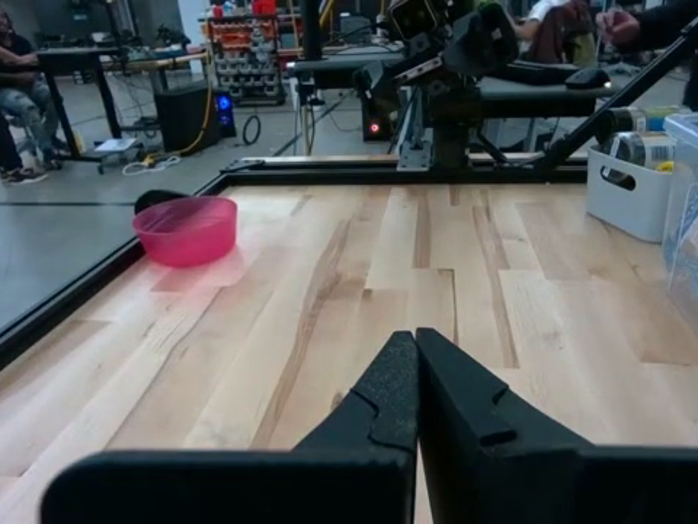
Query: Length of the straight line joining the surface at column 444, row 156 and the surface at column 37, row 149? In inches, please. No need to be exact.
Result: 177 in.
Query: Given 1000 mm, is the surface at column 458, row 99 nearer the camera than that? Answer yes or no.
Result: Yes.
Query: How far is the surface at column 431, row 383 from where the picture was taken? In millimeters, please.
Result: 81 mm.
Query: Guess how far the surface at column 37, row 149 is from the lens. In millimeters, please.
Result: 4128 mm.
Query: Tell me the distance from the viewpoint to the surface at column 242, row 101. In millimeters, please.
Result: 5021 mm.
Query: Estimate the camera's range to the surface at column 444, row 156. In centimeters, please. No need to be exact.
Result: 72 cm.
